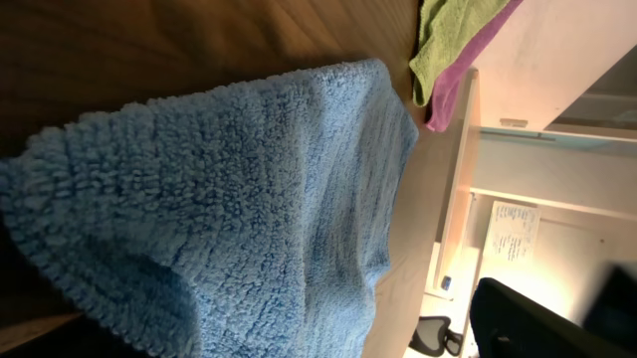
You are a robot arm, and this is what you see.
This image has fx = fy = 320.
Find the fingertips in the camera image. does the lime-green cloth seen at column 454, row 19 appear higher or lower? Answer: higher
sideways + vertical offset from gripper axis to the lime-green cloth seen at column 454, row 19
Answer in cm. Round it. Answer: right 15cm, up 8cm
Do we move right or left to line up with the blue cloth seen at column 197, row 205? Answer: left
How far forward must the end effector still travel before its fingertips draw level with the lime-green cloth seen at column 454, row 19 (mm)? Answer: 334mm
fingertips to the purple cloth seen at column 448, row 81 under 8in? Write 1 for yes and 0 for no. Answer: 0
